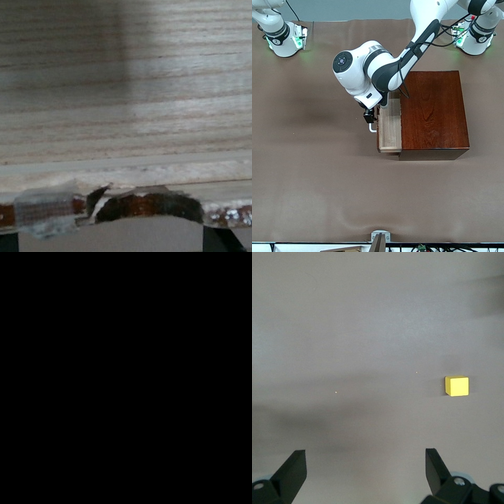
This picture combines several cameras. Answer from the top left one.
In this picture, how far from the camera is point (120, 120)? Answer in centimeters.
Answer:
~16.8 cm
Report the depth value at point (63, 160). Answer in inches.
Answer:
~6.7 in
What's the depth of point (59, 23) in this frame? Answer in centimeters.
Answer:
~16.7 cm
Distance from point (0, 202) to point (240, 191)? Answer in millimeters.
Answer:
~76 mm
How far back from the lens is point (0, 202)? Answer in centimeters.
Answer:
~10.3 cm
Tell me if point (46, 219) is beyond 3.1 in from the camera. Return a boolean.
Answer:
True
